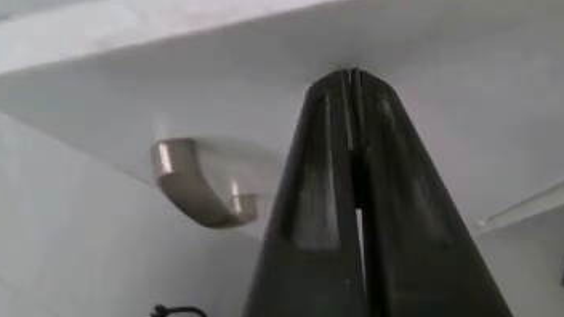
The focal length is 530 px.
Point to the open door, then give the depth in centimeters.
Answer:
[526,7], 13.9 centimeters

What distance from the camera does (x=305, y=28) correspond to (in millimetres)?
138

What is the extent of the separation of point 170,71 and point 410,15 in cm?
7.1

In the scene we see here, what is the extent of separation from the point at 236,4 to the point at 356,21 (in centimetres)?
3.3

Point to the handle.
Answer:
(204, 183)

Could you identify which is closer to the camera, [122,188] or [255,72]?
[255,72]

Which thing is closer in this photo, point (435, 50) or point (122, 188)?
point (435, 50)

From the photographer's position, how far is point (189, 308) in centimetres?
89.8

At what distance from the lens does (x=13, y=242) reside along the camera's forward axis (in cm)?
98.5

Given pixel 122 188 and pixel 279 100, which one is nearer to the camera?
pixel 279 100

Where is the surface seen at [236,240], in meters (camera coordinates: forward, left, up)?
(0.905, 0.077, -0.139)

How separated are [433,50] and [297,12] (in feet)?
0.169

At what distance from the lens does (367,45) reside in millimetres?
152

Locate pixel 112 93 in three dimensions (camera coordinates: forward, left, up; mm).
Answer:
(163, 52, 20)

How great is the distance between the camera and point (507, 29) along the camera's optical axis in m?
0.151

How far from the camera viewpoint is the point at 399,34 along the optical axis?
14.8 cm

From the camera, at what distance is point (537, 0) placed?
0.136 m

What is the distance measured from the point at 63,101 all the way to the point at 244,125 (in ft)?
0.208

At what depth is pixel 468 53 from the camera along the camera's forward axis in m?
0.164
